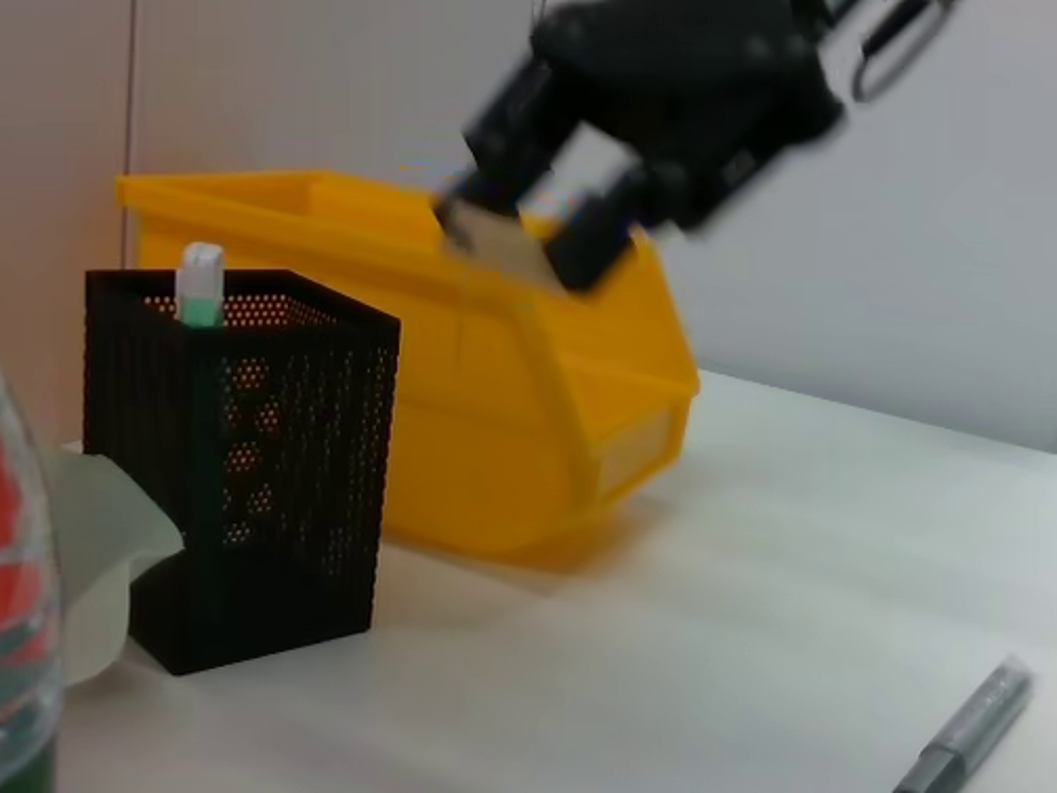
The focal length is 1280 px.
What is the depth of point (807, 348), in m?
0.886
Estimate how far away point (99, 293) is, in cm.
39.1
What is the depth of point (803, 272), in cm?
87.3
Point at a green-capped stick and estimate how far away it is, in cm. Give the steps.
Position in the image: (198, 282)
Edge pixels: (199, 242), (199, 327)
Apparent size = 327 − 242 = 85 px
True size ≈ 2.3 cm
Depth = focal length × true size / apparent size = 1280 × 2.3 / 85 = 34.6 cm
